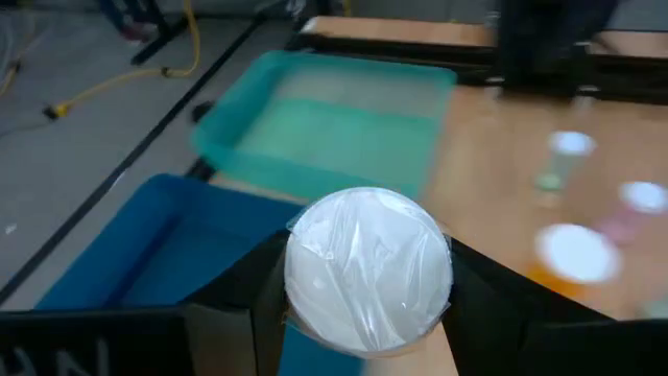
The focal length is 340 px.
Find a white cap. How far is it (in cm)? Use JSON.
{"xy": [578, 254], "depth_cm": 23.9}
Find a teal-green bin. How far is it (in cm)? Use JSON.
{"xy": [324, 125], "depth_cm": 45.6}
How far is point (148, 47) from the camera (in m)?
2.34
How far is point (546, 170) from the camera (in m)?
0.37
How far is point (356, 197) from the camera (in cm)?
10.1
